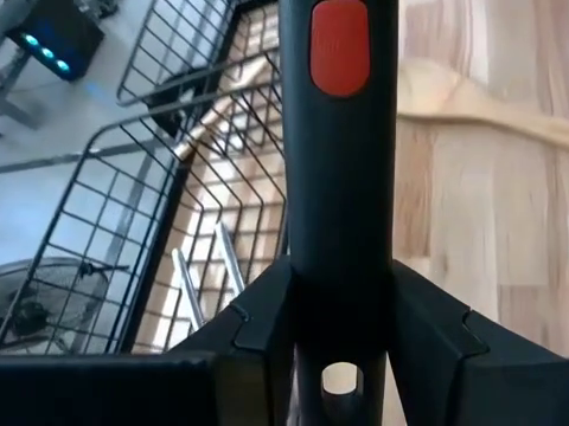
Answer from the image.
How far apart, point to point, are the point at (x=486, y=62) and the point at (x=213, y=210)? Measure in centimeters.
29.5 cm
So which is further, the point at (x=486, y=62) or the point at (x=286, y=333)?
the point at (x=486, y=62)
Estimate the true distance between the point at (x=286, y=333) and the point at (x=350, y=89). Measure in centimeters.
5.4 cm
